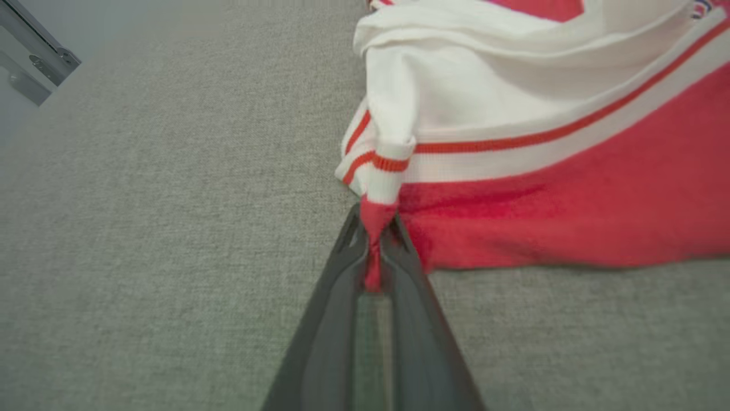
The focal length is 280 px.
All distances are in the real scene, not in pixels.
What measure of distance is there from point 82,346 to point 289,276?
0.085 metres

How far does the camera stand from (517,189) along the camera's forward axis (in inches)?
3.83

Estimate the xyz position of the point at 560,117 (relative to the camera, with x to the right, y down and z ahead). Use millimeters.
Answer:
(69, -28, 97)

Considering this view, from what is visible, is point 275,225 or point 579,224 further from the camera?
point 275,225

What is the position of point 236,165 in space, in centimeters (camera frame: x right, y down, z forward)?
(-5.8, -1.4, 12.8)

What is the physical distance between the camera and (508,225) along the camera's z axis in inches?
3.59

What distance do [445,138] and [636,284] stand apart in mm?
74

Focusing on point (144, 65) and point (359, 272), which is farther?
point (144, 65)

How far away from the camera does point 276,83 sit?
0.508ft

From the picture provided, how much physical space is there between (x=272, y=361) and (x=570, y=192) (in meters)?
0.114

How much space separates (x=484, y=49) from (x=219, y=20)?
218mm

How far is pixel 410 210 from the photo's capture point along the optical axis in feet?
0.329

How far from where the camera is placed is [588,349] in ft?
0.248

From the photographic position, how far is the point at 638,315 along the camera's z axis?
0.077 metres

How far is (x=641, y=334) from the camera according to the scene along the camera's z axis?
75 millimetres

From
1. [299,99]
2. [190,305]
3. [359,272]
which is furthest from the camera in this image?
[299,99]

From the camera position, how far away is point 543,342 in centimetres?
7.8
